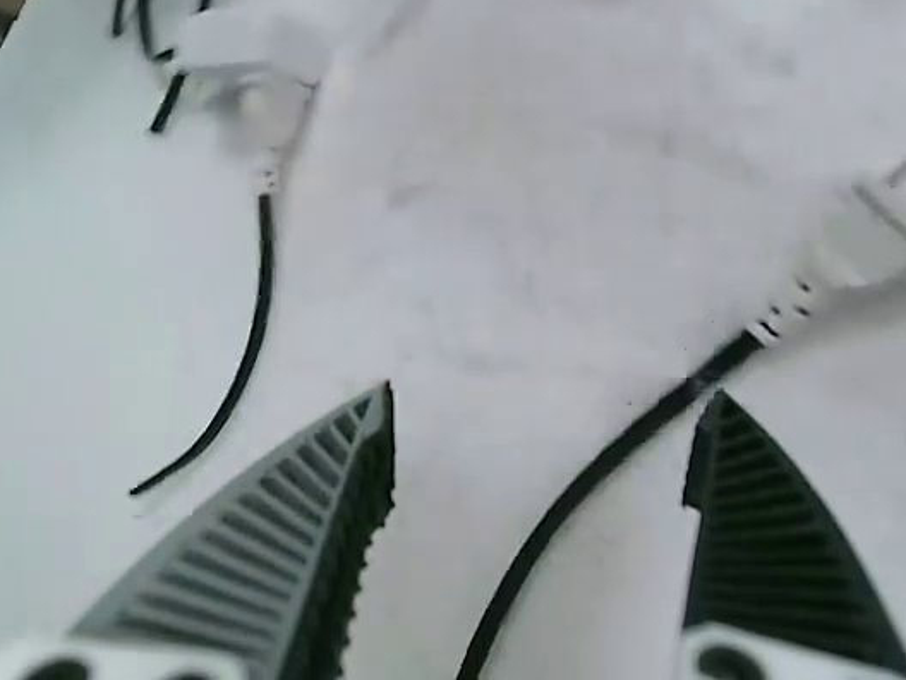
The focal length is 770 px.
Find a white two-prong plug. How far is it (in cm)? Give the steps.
Location: (879, 241)
Edges: (841, 206), (887, 284)
Apparent span = sqrt((887 - 841)**2 + (284 - 206)**2) = 91 px
True span ~ 1.7 cm
Depth = focal length * true span / apparent span = 770 * 1.7 / 91 = 14.4 cm
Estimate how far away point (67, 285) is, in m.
0.306
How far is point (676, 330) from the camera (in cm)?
17.1
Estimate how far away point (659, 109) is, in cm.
17.9
